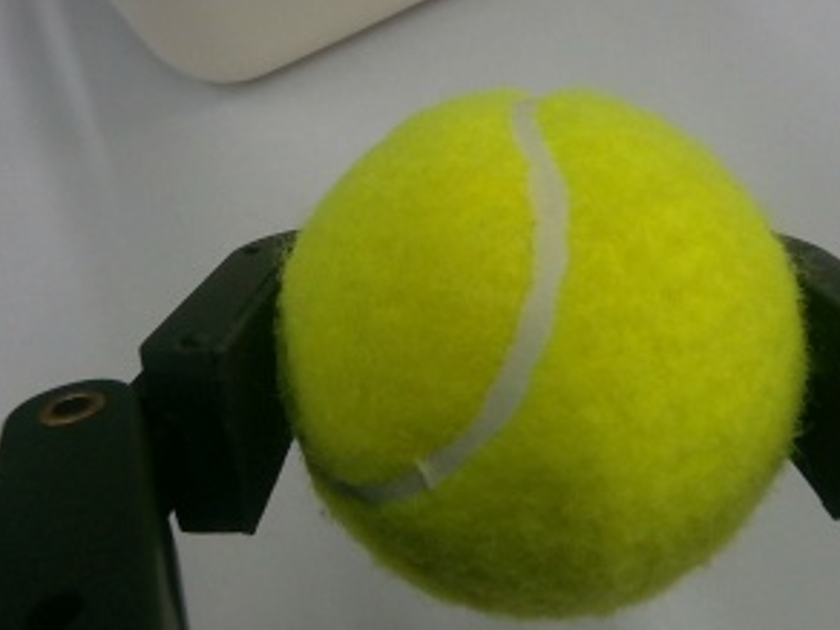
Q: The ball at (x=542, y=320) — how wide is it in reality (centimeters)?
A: 6.1cm
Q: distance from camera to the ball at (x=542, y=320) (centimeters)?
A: 6.2cm
